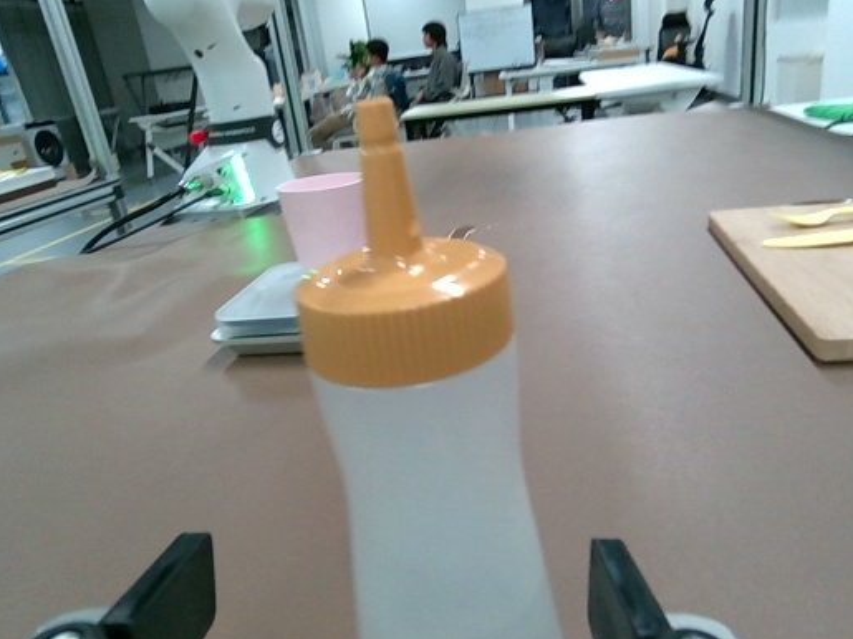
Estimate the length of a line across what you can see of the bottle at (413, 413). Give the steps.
Real size ≈ 4.7 cm
Edges: (326, 428), (518, 397)
Size in the image = √((518 − 326)² + (428 − 397)²) = 194 px
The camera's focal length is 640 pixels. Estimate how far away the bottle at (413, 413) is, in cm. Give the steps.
Depth = focal length × real size / size in the image = 640 × 4.7 / 194 = 15.5 cm
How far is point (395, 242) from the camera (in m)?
0.148
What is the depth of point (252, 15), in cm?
103.9
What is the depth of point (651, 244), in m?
0.661
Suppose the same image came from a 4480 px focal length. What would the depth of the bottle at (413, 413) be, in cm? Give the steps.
Depth = focal length × real size / size in the image = 4480 × 4.7 / 194 = 108.5 cm
